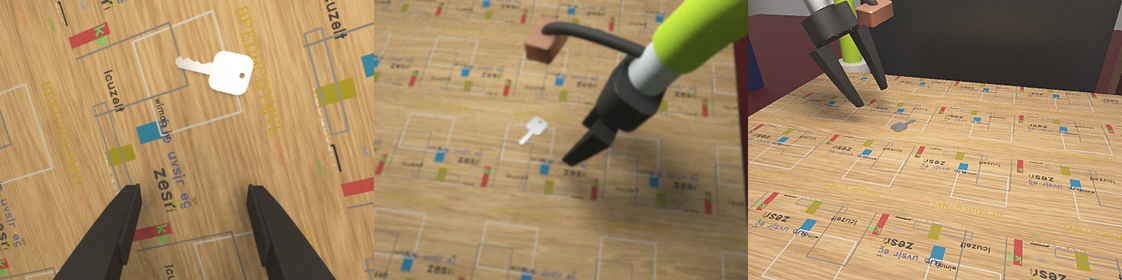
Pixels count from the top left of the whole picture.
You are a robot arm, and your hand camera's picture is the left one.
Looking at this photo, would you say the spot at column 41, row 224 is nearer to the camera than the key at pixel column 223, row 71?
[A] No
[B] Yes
A

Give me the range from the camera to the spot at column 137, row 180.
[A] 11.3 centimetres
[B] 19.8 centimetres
B

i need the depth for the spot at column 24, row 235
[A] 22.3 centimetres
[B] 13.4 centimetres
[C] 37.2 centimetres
A

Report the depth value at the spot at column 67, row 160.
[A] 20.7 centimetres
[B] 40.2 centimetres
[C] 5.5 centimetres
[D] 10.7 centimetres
A

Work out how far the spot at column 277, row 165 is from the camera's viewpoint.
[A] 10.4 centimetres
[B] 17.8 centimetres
B

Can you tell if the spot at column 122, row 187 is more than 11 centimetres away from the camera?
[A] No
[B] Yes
B

